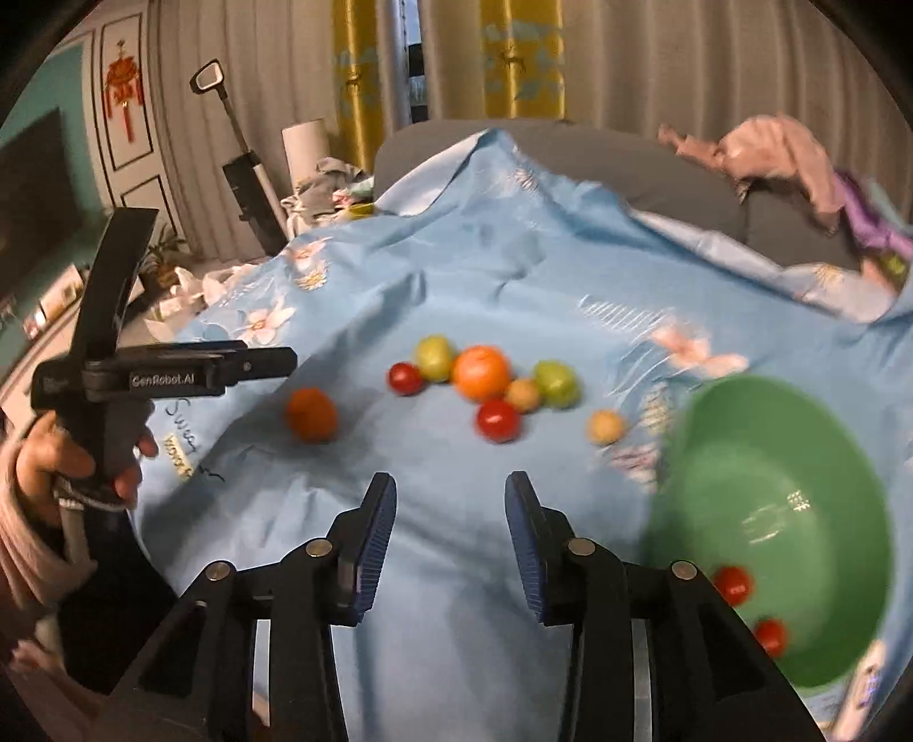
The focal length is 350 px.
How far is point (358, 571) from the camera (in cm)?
7.1
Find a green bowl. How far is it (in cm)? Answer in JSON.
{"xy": [736, 462], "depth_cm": 20.2}
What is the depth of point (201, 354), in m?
0.14
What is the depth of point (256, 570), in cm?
6.8
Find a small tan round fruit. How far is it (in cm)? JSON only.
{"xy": [521, 395], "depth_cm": 26.2}
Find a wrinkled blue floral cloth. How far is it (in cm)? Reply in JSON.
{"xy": [496, 282], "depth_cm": 36.1}
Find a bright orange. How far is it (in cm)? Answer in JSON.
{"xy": [480, 377], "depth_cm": 26.2}
